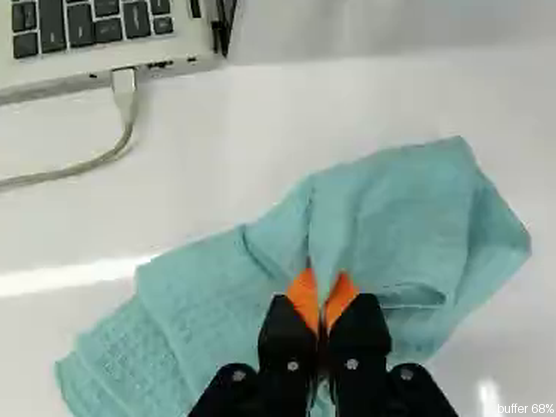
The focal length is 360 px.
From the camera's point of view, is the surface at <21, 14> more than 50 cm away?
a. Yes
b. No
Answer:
b.
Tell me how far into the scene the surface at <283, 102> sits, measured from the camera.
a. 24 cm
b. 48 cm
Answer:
a.
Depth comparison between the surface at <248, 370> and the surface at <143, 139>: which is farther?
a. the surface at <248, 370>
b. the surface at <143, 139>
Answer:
b.
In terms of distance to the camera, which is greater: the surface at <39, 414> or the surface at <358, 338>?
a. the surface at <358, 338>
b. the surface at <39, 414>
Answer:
b.
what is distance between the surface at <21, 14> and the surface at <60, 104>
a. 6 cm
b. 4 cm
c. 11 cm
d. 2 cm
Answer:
a.
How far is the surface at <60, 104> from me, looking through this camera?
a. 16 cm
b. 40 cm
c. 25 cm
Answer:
c.
